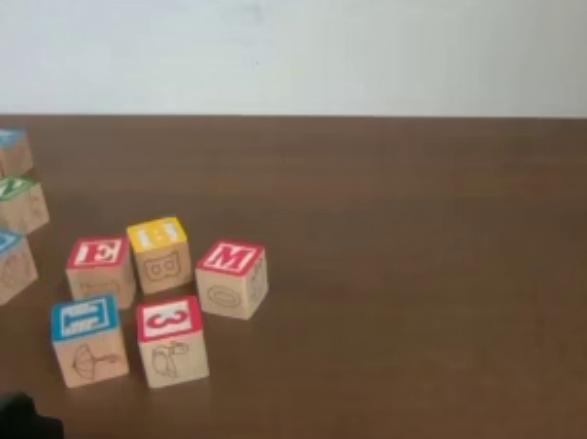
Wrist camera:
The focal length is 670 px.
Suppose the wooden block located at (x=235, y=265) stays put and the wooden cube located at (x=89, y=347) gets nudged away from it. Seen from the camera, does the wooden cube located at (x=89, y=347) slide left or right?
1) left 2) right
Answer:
1
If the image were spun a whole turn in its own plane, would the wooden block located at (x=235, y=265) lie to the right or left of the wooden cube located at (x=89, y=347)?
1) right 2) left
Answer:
1
